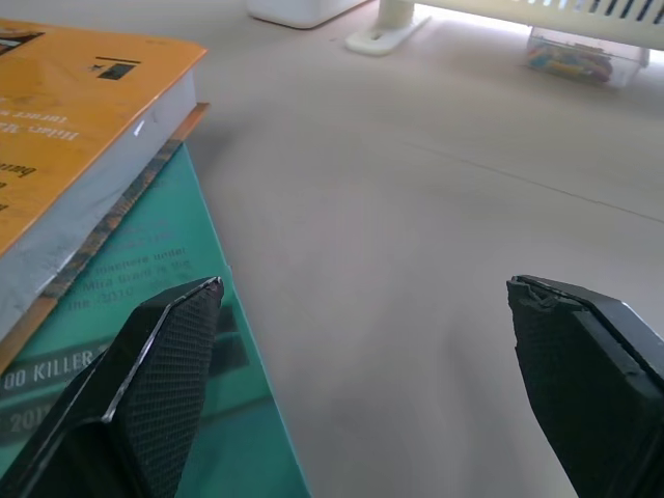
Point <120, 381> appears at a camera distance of 6 cm.
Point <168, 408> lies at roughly 7 cm from the camera.
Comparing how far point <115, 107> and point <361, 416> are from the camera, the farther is point <115, 107>.
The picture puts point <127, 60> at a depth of 18 cm.
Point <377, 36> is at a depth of 39 cm.
